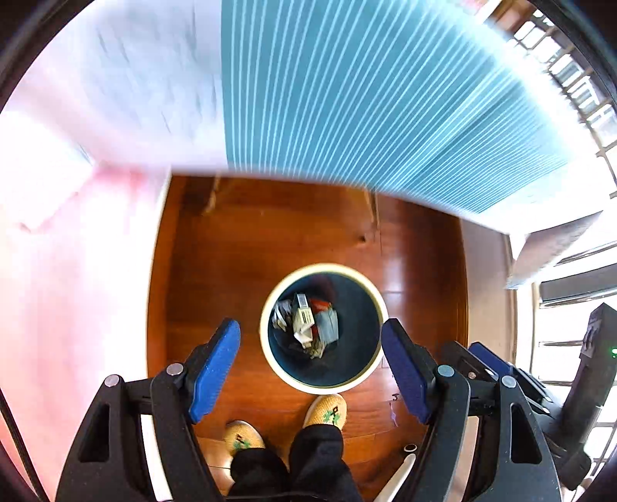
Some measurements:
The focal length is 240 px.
**Question:** Where along the depth axis is the spot at x=318, y=66, counting from the camera? [centimeters]
**Answer:** 7.6cm.

**Question:** From the camera's viewpoint, is the spot at x=170, y=200 closer in than the spot at x=166, y=150?
**Answer:** No.

**Question:** Need to know the nearer one: the spot at x=120, y=175 or the spot at x=342, y=140.
**Answer:** The spot at x=342, y=140.

